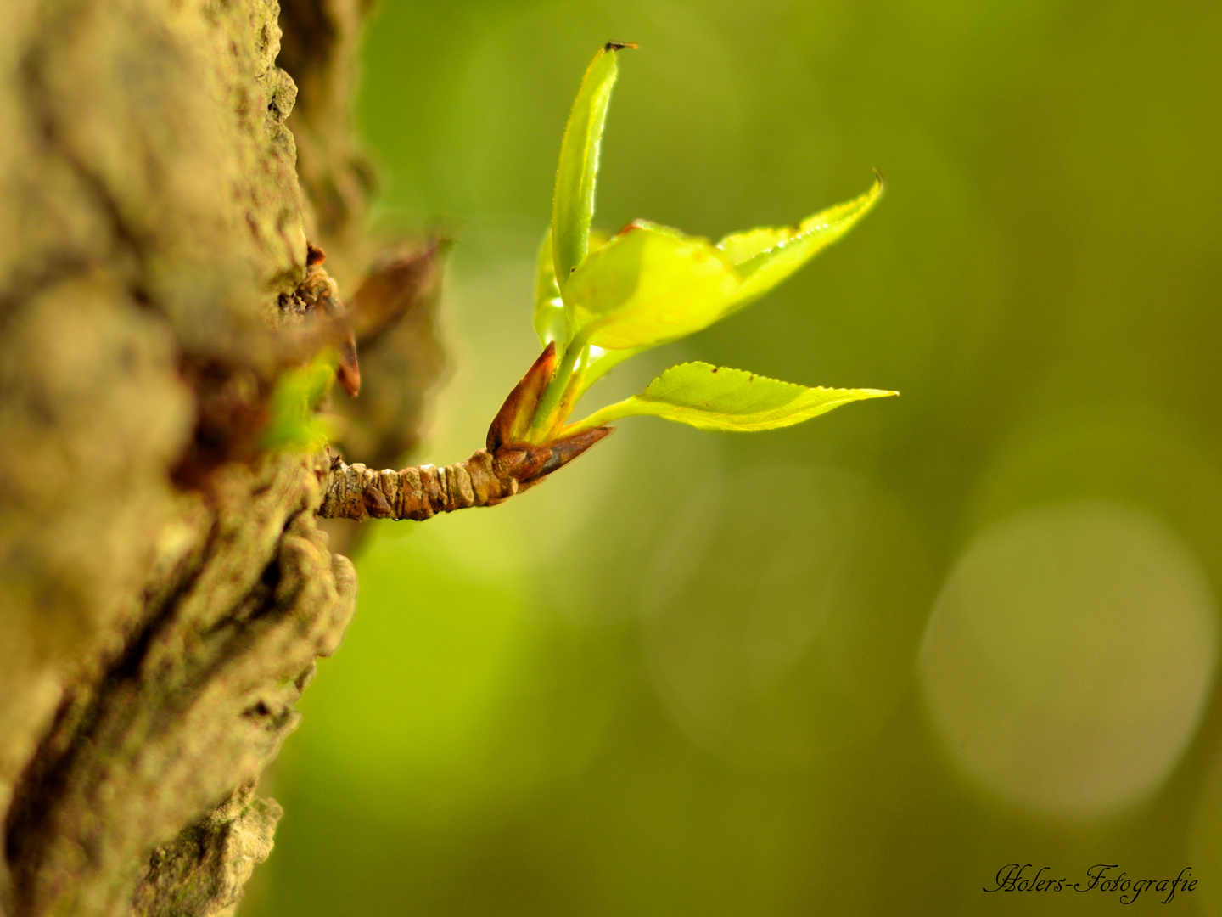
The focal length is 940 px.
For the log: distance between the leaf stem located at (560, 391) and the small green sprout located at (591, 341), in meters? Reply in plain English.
The actual distance between the leaf stem located at (560, 391) and the small green sprout located at (591, 341) is close to 0.006m.
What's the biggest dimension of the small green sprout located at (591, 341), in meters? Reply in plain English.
From one end to the other, the small green sprout located at (591, 341) is roughly 0.052m.
